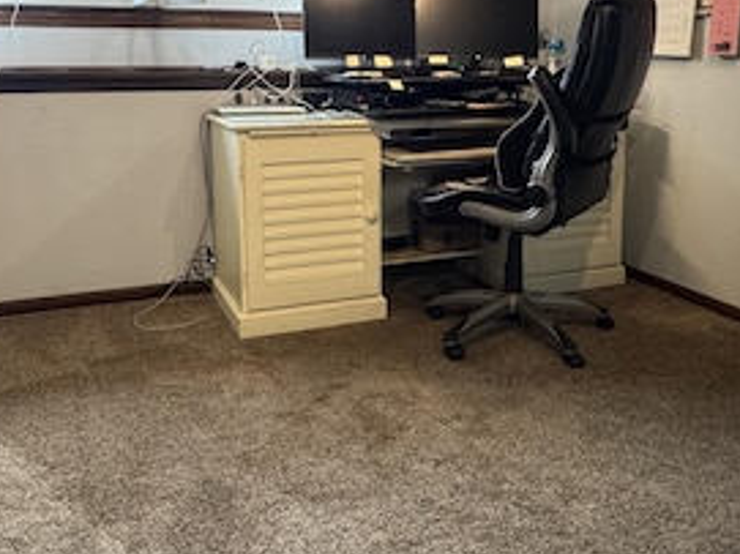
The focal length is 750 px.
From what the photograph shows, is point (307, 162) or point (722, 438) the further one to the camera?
point (307, 162)

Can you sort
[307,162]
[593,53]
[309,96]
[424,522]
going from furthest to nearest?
1. [309,96]
2. [307,162]
3. [593,53]
4. [424,522]

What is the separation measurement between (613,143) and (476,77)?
2.53 feet

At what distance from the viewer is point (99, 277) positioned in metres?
3.13

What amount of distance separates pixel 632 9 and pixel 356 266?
133 centimetres

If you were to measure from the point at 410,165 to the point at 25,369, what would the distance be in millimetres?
1446

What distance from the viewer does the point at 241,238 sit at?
8.78 ft

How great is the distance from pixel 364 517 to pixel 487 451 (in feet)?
1.33

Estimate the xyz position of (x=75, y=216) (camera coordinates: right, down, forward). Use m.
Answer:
(-1.15, -0.26, 3.03)

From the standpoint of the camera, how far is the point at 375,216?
9.13 ft

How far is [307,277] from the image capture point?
277cm

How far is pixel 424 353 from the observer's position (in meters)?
2.59

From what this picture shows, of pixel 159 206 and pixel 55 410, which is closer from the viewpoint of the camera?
pixel 55 410

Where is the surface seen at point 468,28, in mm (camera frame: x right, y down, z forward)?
(430, -1082, 3124)

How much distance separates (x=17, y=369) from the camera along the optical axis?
257 cm

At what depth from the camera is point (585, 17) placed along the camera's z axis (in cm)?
210

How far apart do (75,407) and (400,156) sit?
1348mm

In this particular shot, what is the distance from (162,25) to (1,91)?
639 mm

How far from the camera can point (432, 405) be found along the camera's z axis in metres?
2.25

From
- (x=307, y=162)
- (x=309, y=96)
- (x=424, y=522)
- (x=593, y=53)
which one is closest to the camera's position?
(x=424, y=522)

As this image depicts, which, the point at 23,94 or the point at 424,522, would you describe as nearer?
the point at 424,522

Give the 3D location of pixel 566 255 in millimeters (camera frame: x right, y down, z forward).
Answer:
(830, -105, 3123)

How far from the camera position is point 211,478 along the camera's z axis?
6.31ft
